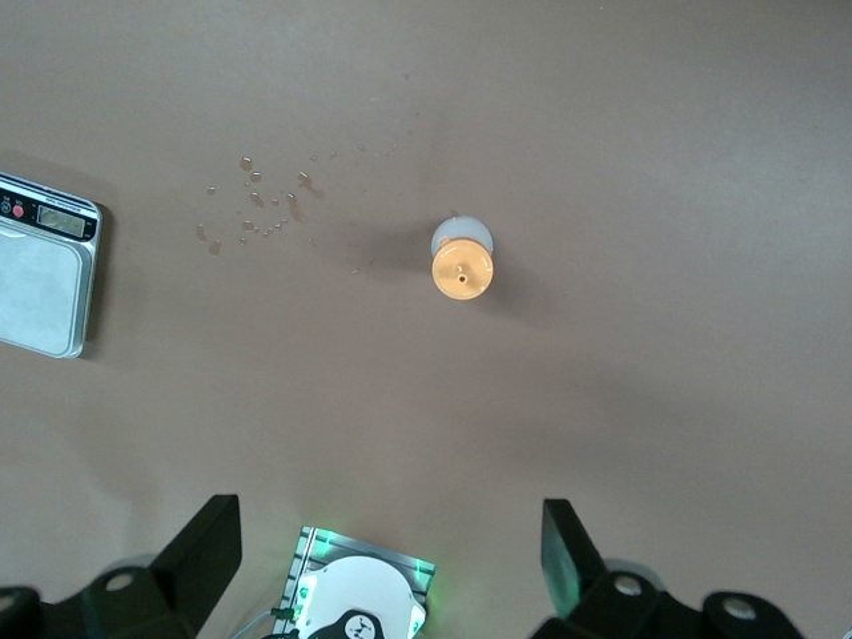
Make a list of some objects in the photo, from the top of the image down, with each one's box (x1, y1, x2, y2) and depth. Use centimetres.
- silver digital scale: [0, 172, 103, 358]; 59.3 cm
- silver metal plate: [0, 221, 91, 358]; 60.0 cm
- silver metal plate: [273, 527, 435, 634]; 72.6 cm

